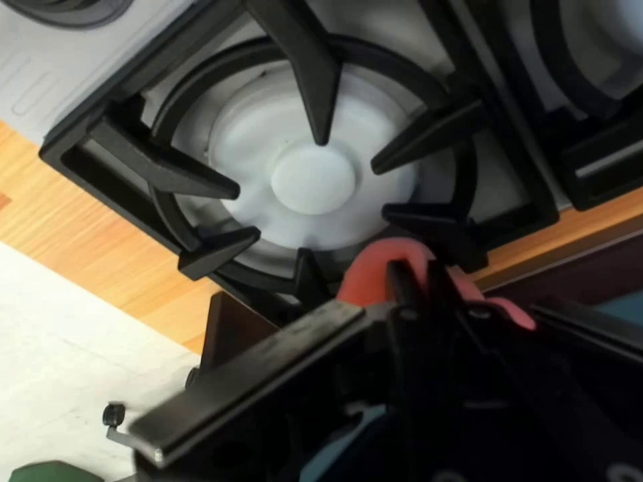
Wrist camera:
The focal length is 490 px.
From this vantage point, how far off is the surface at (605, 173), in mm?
Approximately 168mm
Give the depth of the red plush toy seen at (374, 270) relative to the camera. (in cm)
Approximately 16.9cm
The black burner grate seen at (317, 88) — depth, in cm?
Approximately 13.9cm
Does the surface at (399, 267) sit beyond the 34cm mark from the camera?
No
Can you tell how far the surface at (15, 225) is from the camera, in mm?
Approximately 233mm
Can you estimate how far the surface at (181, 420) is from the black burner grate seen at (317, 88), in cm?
Approximately 9.3cm
